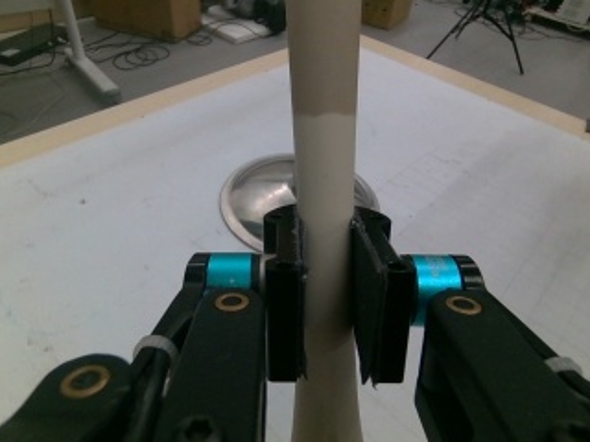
A straight line from the surface at (306, 387) to the wooden handle at (323, 139) would be 0.064 m long.
The straight-line distance between the surface at (2, 23) and the surface at (87, 32) is 0.397 m.
The image puts the surface at (399, 146) at a depth of 0.465 m.
How much farther the surface at (87, 32) is than the surface at (371, 127) from the camera: 1.679 m.
